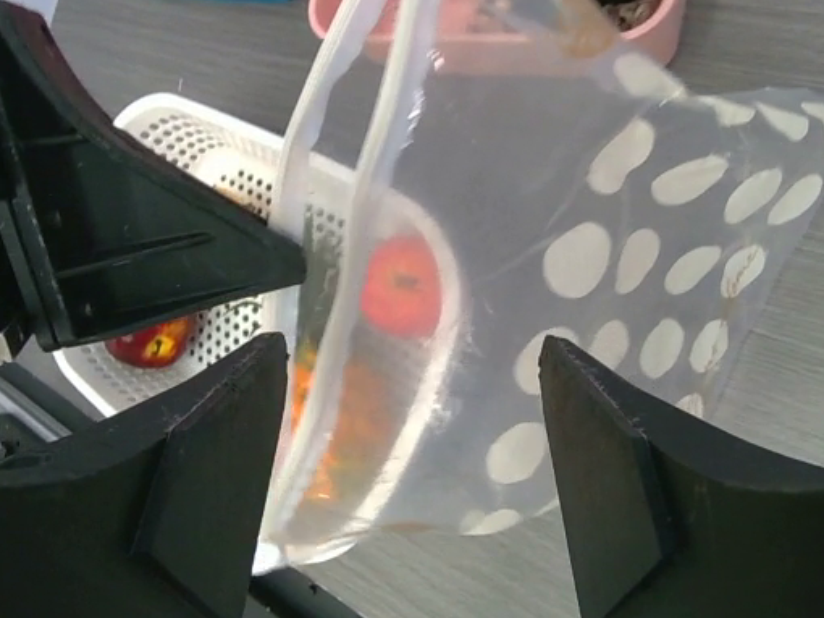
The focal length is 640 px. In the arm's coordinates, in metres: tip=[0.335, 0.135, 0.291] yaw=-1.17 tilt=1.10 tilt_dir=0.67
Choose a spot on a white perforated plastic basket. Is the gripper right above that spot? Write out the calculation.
White perforated plastic basket: at (231, 154)
Where the gripper would land: (621, 366)
Error right in the picture ≈ -0.314 m
Error up in the picture ≈ 0.177 m
Picture right, in the arm's axes = (cos(yaw), sin(yaw)) = (cos(-1.17), sin(-1.17)) = (0.390, -0.921)
Picture up, in the arm's axes = (-sin(yaw), cos(yaw)) = (0.921, 0.390)
Move = error right × picture right + error up × picture up = -0.314 × (0.390, -0.921) + 0.177 × (0.921, 0.390) = (0.041, 0.358) m
New position = tip + move = (0.335, 0.135) + (0.041, 0.358) = (0.376, 0.493) m
Length of the move = √(0.041² + 0.358²) = 0.360 m
Lined up (within 0.02 m)? 0.360 ≥ 0.02, so no
